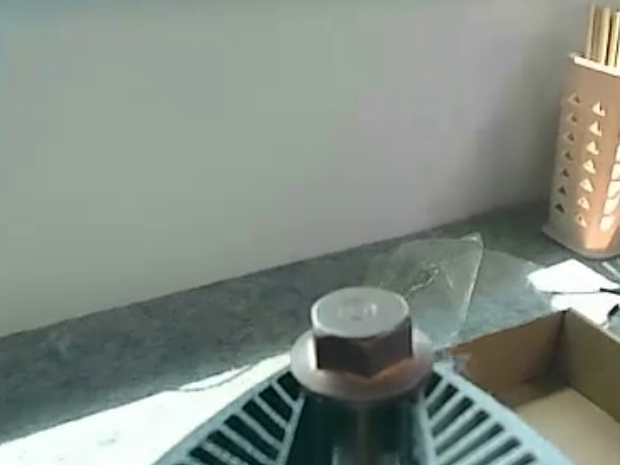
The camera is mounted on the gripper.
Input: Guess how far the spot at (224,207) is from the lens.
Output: ~54.9 cm
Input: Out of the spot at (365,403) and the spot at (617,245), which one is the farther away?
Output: the spot at (617,245)
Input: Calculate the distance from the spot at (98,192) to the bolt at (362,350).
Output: ~42.5 cm
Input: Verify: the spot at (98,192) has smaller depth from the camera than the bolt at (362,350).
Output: no
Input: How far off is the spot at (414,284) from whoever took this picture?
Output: ~55.1 cm
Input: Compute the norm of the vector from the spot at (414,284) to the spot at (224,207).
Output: ~14.8 cm
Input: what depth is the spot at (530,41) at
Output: ~62.6 cm
